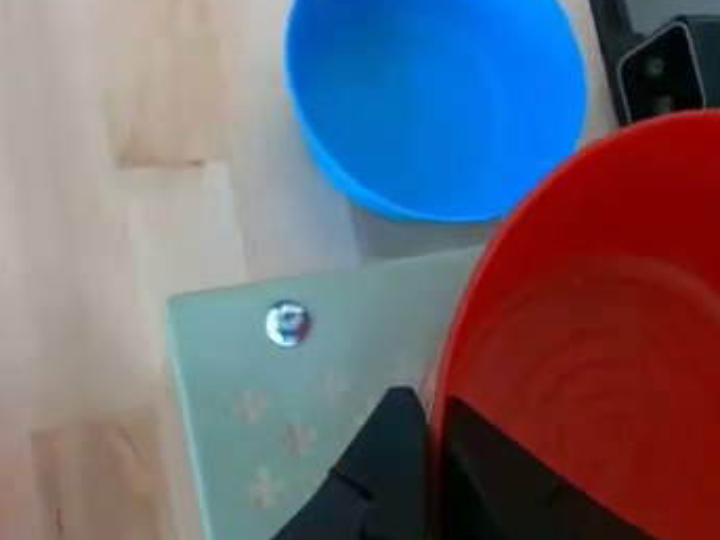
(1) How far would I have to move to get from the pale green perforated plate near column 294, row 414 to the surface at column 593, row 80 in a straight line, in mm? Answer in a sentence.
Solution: Between the pale green perforated plate near column 294, row 414 and the surface at column 593, row 80, the distance is 259 mm.
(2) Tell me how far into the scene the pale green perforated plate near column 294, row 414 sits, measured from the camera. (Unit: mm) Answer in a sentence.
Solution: The camera is separated from the pale green perforated plate near column 294, row 414 by 132 mm.
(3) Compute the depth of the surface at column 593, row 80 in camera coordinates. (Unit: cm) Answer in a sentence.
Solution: The camera sees the surface at column 593, row 80 at a depth of 32.6 cm.
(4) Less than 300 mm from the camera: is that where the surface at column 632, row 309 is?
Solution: Yep.
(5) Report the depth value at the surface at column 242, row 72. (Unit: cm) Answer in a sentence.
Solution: The range from the camera to the surface at column 242, row 72 is 28.7 cm.
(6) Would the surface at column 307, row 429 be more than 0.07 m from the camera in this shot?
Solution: Yep.
